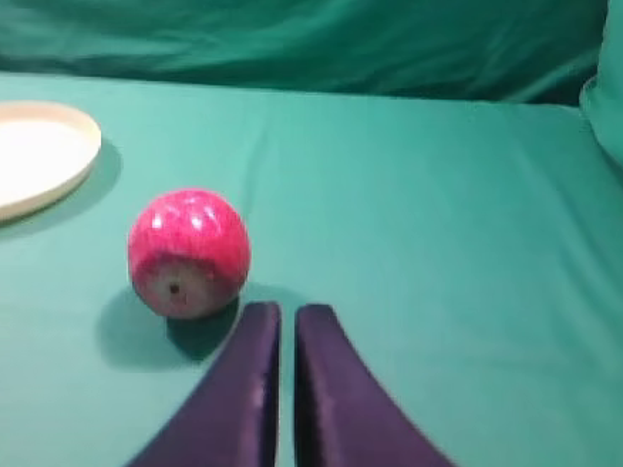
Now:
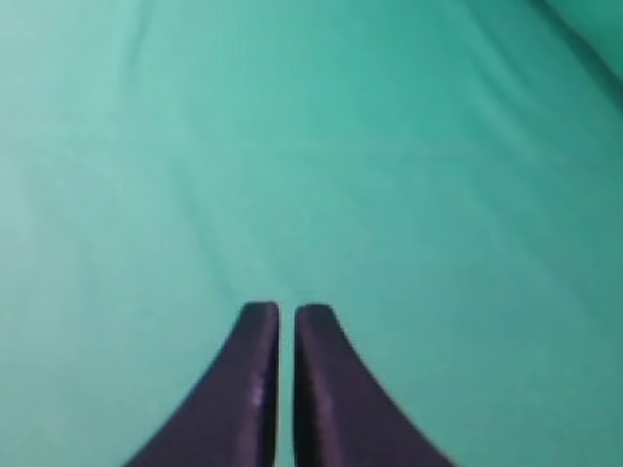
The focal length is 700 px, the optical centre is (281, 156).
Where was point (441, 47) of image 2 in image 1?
[528, 230]
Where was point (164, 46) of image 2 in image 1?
[267, 227]
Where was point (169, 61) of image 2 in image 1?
[272, 245]
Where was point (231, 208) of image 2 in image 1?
hidden
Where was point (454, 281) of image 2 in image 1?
out of view
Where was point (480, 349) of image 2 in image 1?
out of view
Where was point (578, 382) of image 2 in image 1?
out of view
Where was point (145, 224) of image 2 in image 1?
hidden
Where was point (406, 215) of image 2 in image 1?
[497, 432]
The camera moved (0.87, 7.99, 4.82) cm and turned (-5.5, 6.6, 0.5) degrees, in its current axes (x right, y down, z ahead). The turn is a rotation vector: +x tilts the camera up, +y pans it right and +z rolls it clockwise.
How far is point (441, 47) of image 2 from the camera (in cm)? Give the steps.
Match in image 1: (528, 230)
Lens distortion: small
Corrected for the turn = (528, 230) rotated by (5.5, -6.6, -0.5) degrees = (440, 159)
Parallax in y = 159 - 47 = 112 px
Pixels from centre = 159 - 156 = 3 px
Depth = (focal length * move down - pixels from centre * move ahead) / parallax = (700 * 7.99 - 3 * 4.82) / 112 = (5593 - 14.46) / 112 = 5578.54 / 112 = 49.8 cm
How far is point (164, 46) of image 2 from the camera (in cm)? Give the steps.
Match in image 1: (267, 227)
Lens distortion: small
Corrected for the turn = (267, 227) rotated by (5.5, -6.6, -0.5) degrees = (186, 160)
Parallax in y = 160 - 46 = 114 px
Pixels from centre = 160 - 156 = 4 px
Depth = (focal length * move down - pixels from centre * move ahead) / parallax = (700 * 7.99 - 4 * 4.82) / 114 = (5593 - 19.28) / 114 = 5573.72 / 114 = 48.9 cm
